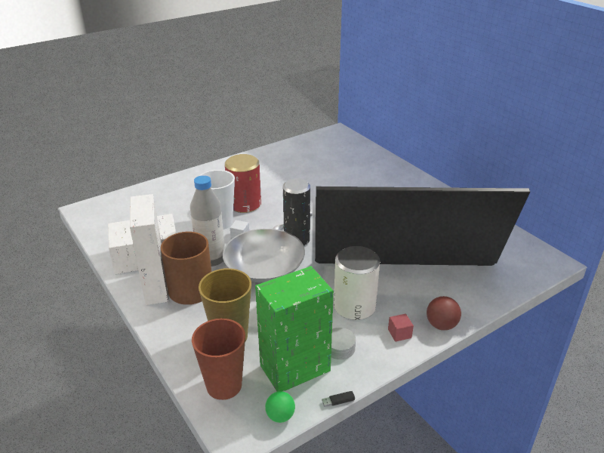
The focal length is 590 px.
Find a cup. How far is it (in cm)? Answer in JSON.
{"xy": [223, 367], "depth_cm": 82.9}
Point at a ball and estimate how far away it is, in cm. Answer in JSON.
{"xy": [443, 312], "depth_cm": 96.5}
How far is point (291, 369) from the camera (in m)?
0.874
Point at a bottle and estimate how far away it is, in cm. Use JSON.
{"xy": [208, 217], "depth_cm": 107.8}
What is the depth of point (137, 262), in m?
0.996
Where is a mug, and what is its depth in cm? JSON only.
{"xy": [185, 269], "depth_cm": 100.7}
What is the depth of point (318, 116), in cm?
362.6
